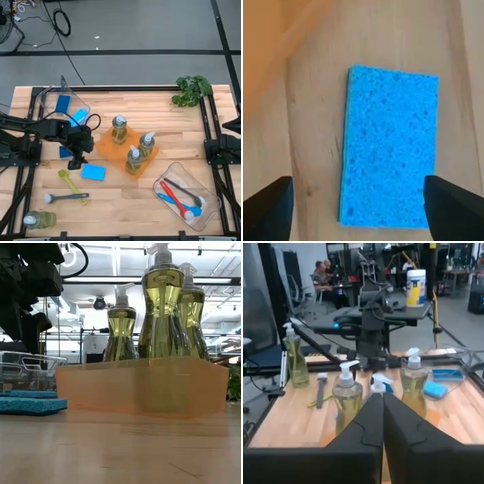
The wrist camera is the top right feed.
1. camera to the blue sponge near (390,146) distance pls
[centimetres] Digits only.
19.3
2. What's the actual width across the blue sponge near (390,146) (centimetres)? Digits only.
6.3
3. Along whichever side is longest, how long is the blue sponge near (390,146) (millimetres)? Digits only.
102
